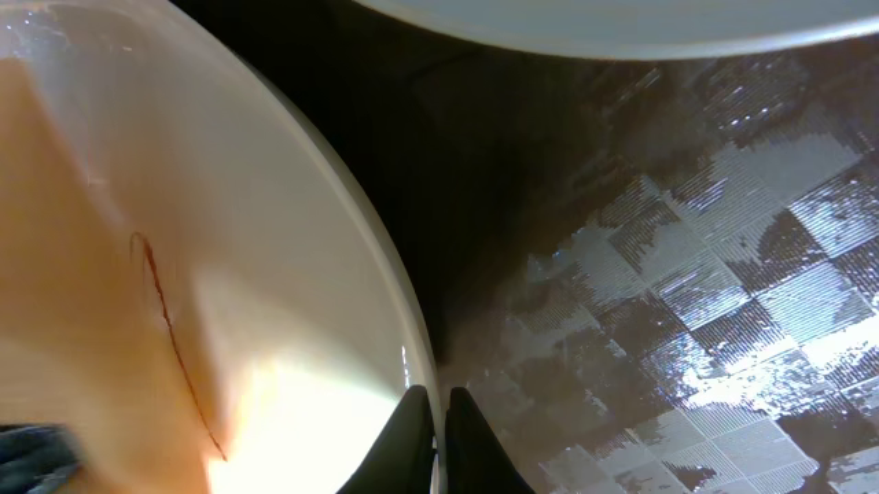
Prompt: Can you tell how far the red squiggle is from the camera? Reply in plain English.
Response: Estimated at 107 mm.

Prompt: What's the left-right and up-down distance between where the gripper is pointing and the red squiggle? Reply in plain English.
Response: That's 72 mm to the left and 29 mm up.

